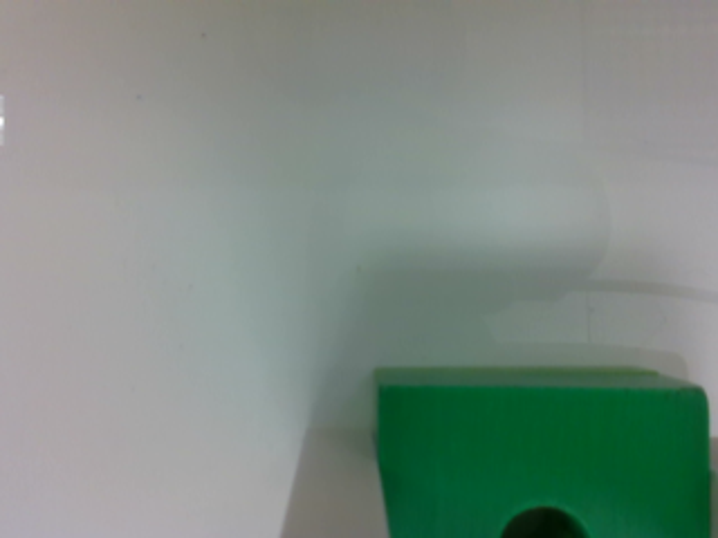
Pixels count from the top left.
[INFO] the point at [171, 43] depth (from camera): 5.8 inches
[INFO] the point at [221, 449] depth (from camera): 5.8 inches
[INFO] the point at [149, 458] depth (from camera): 5.8 inches
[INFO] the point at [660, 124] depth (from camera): 5.9 inches
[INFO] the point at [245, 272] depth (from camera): 5.8 inches
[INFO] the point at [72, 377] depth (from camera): 5.8 inches
